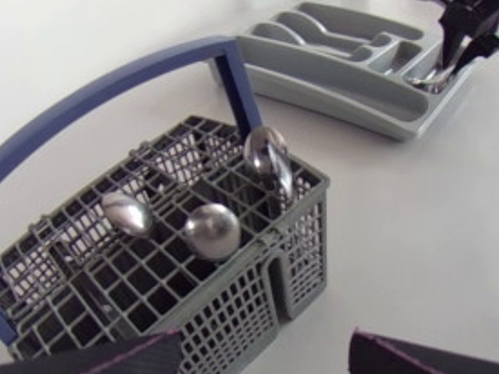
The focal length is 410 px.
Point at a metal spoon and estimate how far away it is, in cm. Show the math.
Location: (127, 213)
Endpoints: (102, 200), (153, 229)
Apparent size = √((153 − 102)² + (229 − 200)²) = 59 px
Real size ≈ 3.5 cm
Distance = focal length × real size / apparent size = 410 × 3.5 / 59 = 24.3 cm
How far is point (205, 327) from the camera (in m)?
0.24
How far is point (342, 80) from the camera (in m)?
0.53
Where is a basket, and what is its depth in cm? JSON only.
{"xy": [88, 285], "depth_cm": 23.0}
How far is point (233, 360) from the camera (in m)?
0.29
